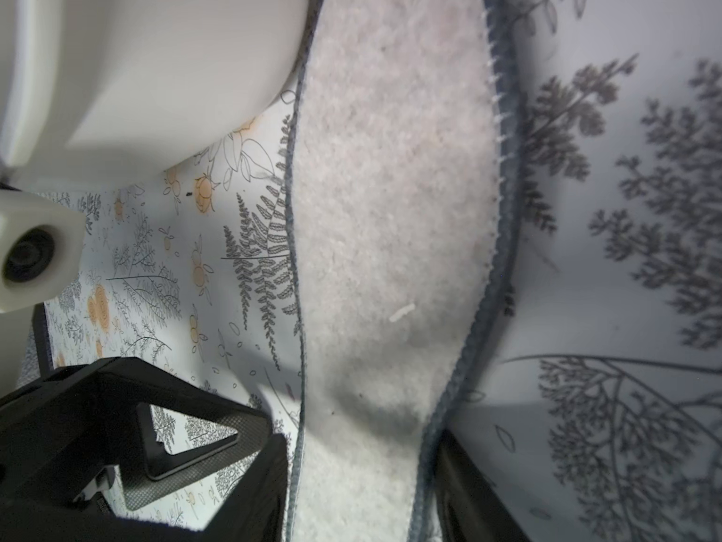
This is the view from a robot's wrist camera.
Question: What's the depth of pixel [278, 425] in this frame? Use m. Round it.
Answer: 0.15 m

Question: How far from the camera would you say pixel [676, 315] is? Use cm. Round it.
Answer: 6 cm

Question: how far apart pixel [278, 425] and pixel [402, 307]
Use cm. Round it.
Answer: 9 cm

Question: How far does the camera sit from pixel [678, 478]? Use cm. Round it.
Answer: 7 cm

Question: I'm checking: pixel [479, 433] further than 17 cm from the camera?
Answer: no

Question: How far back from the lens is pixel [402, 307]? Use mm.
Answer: 99 mm

